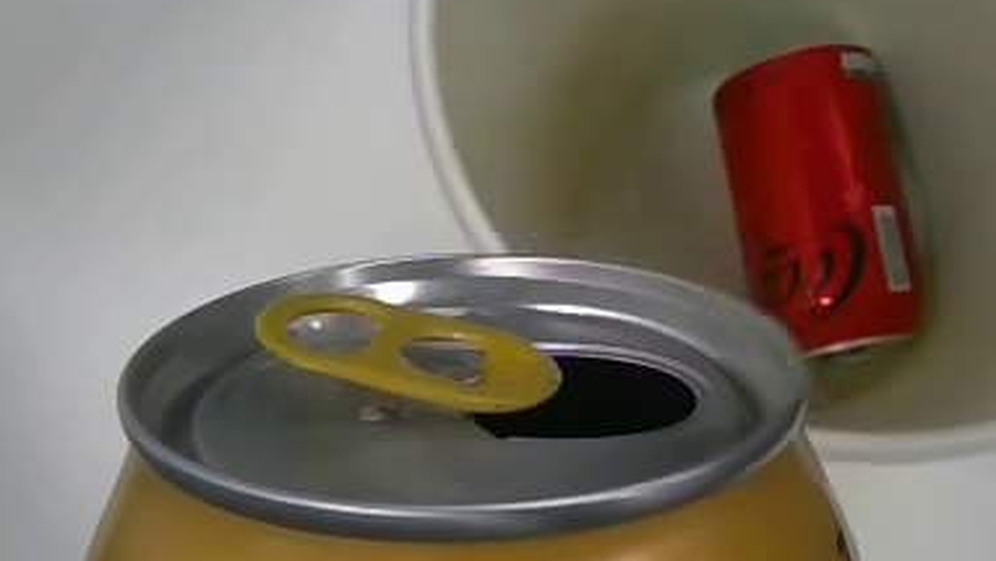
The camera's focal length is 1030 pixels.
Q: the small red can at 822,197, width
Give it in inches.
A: 2.5 inches
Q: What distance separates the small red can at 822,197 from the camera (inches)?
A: About 15.5 inches.
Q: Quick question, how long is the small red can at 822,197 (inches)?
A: 4.6 inches.
